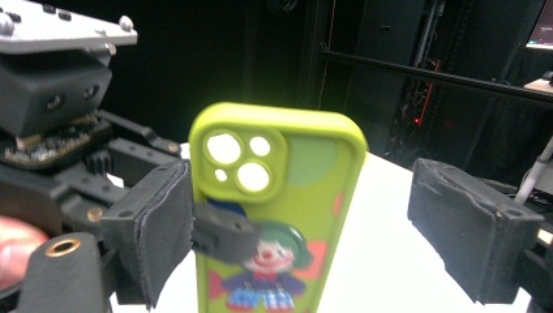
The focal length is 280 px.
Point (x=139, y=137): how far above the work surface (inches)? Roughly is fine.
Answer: 6 inches.
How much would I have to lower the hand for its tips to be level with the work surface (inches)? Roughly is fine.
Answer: 7 inches.
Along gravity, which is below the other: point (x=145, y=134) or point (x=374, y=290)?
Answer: Point (x=374, y=290).
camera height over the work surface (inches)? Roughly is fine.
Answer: 9 inches.
